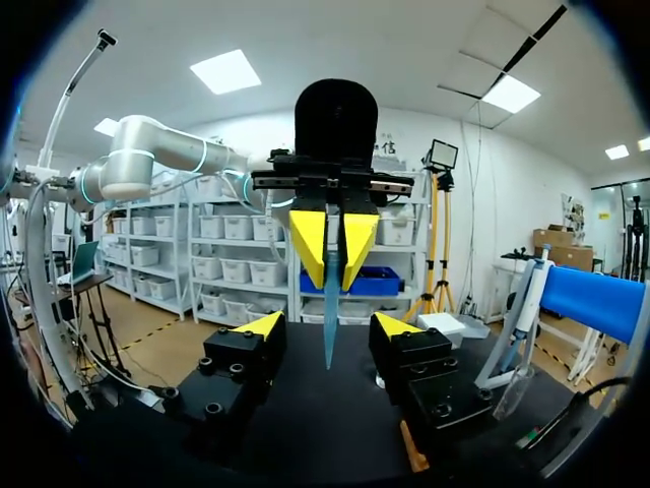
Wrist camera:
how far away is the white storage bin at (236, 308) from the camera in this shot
73.4 in

